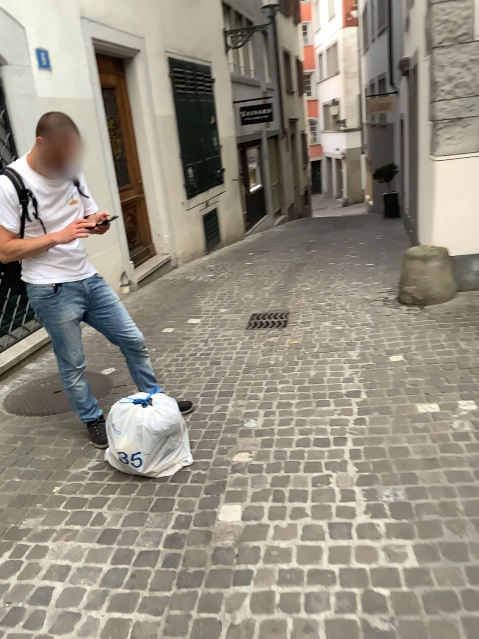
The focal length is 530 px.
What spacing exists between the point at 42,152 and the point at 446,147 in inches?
133

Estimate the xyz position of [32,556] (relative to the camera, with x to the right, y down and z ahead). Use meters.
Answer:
(-0.84, 0.96, 2.13)

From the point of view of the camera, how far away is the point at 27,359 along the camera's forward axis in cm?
428

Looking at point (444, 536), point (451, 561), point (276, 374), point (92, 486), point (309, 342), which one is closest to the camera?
point (451, 561)

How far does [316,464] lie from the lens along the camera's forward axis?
252 cm

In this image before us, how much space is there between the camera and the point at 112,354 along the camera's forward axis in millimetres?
4250

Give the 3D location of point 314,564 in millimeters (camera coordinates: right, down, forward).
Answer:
(267, 892, 1917)

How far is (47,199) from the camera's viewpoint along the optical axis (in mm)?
2523

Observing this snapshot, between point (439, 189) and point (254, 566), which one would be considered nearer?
point (254, 566)

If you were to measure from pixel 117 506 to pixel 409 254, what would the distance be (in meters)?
3.30

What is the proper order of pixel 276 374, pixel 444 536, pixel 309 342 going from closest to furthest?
pixel 444 536 < pixel 276 374 < pixel 309 342

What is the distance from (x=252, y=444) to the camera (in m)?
2.77

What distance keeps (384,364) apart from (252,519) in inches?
65.7

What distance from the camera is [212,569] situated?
1.97 m

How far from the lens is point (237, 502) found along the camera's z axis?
233 centimetres

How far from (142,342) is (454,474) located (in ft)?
5.62

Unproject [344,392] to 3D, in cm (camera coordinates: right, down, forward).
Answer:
(63, 45, 320)

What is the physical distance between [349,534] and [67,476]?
56.2 inches

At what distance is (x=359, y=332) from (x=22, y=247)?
2.62 m

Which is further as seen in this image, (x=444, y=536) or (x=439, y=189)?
(x=439, y=189)

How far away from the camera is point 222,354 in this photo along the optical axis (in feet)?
13.4

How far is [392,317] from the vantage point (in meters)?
4.39

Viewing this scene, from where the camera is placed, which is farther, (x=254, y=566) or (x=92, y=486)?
(x=92, y=486)
